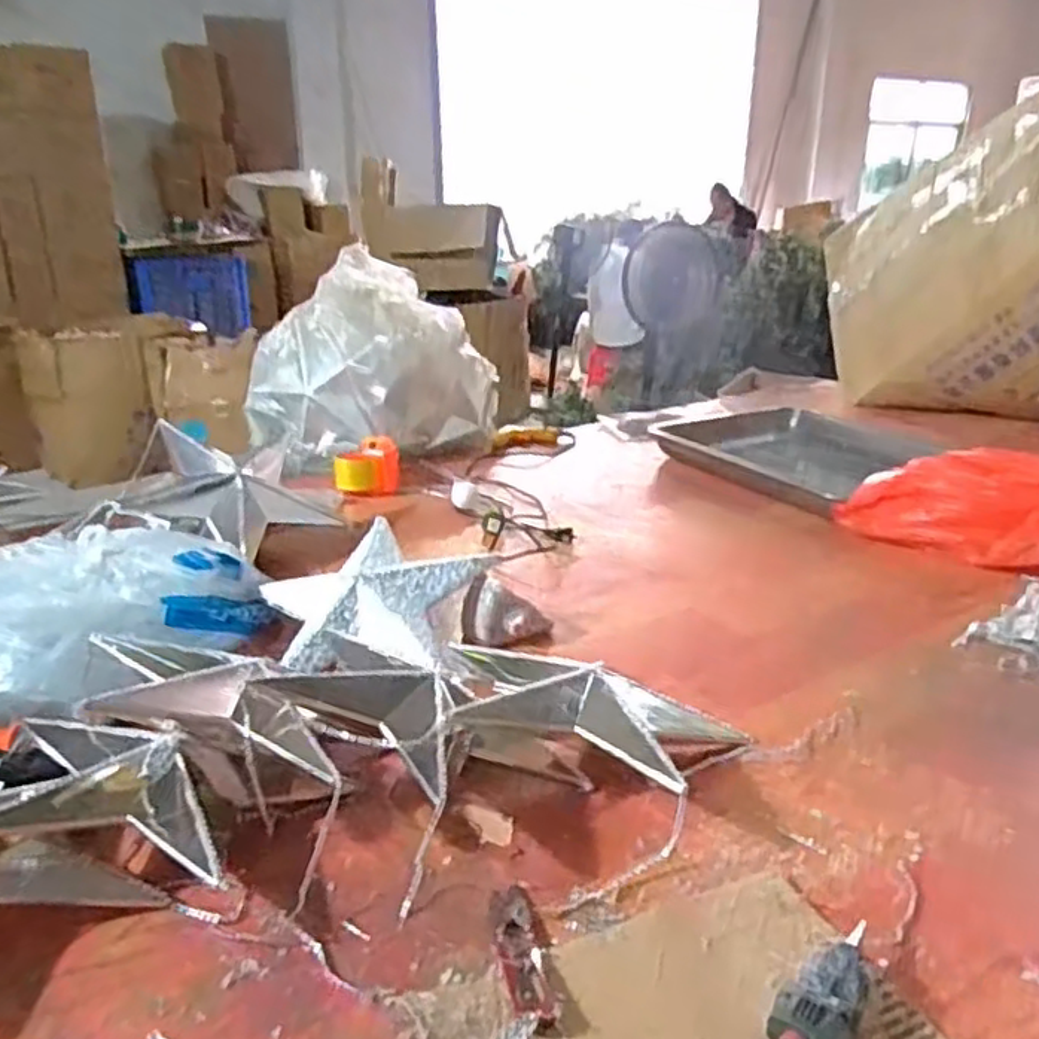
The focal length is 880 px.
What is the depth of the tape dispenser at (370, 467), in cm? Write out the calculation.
Opposite edges: (332, 466), (400, 466)
Physical size: about 10.9 cm
Apparent size = 400 - 332 = 68 px
Depth = focal length * physical size / apparent size = 880 * 10.9 / 68 = 141.1 cm
